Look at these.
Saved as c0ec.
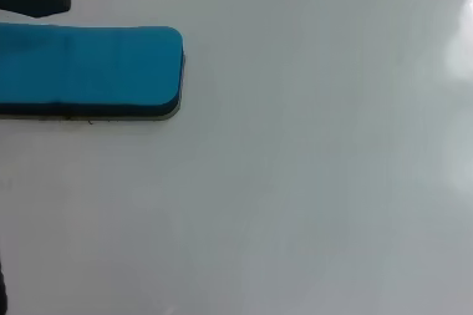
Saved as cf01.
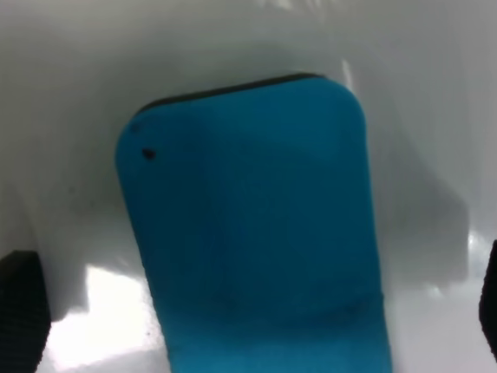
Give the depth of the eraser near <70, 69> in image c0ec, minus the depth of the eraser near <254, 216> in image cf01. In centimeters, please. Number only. 27.0
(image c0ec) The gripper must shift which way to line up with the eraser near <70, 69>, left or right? left
